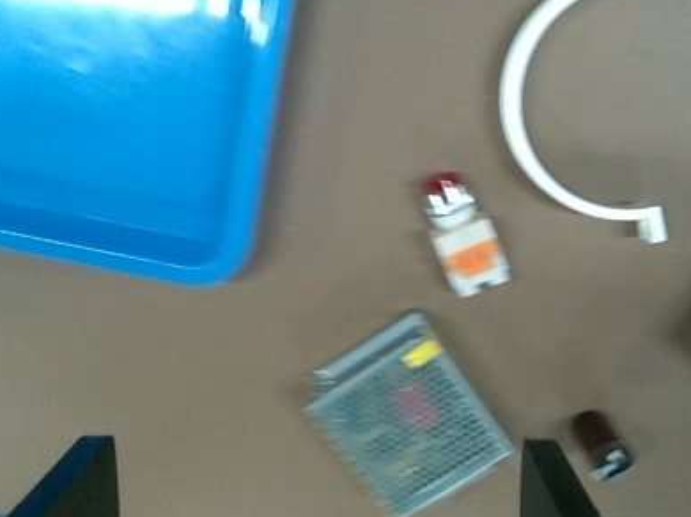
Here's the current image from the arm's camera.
Query: Estimate how far from the lens the point at <211, 344> is. Answer in centimetres.
Result: The camera sees the point at <211, 344> at a depth of 50.8 cm.
Query: Estimate how far from the lens the point at <445, 206> is. Answer in centimetres.
Result: The camera sees the point at <445, 206> at a depth of 44.7 cm.
Query: Estimate how far from the lens the point at <571, 250> is. Answer in centimetres.
Result: The camera sees the point at <571, 250> at a depth of 47.7 cm.
Query: Estimate how far from the lens the point at <264, 50> is. Answer in centimetres.
Result: The camera sees the point at <264, 50> at a depth of 42.1 cm.
Query: Estimate how far from the lens the point at <438, 461> is. Answer in centimetres.
Result: The camera sees the point at <438, 461> at a depth of 48.5 cm.
Query: Estimate how far from the lens the point at <54, 107> is. Answer in centimetres.
Result: The camera sees the point at <54, 107> at a depth of 46.4 cm.
Query: Give an estimate of the distance between the point at <54, 107> and the point at <445, 206>. Answer in centimetres.
Result: Between the point at <54, 107> and the point at <445, 206>, the distance is 27.3 cm.
